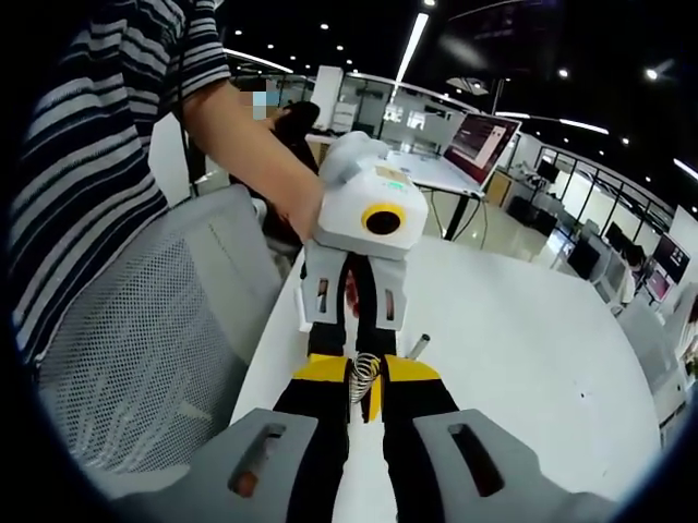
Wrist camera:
- depth of the point at (526, 394): 246 mm
- the point at (480, 231) depth: 3031 mm
- the point at (533, 140) camera range: 3929 mm
- the point at (472, 303) distance from viewpoint: 416 mm
- Distance (the point at (486, 236), the point at (472, 303)): 2982 mm
